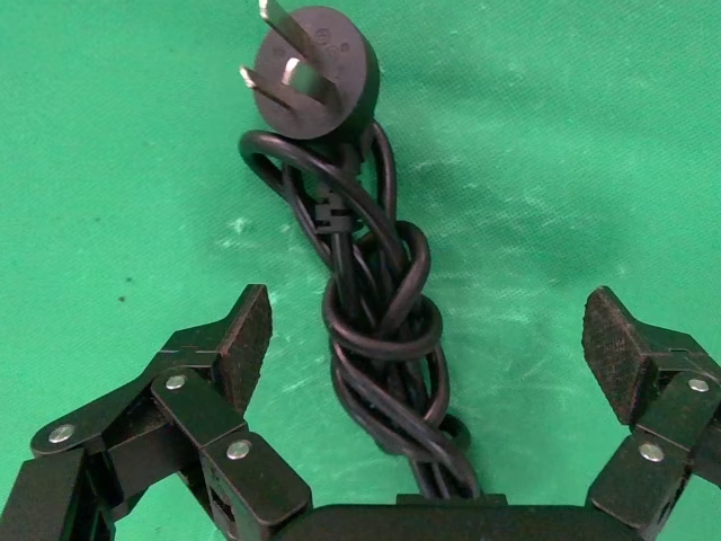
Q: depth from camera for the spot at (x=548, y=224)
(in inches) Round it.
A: About 7 inches
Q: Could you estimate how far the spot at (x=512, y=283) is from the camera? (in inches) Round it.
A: About 7 inches
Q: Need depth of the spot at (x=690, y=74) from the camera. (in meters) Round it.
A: About 0.16 meters
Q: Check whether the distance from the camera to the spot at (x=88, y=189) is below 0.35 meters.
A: Yes
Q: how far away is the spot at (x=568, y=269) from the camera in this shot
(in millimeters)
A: About 179 millimeters
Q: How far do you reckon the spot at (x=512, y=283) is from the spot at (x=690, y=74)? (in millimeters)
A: About 95 millimeters
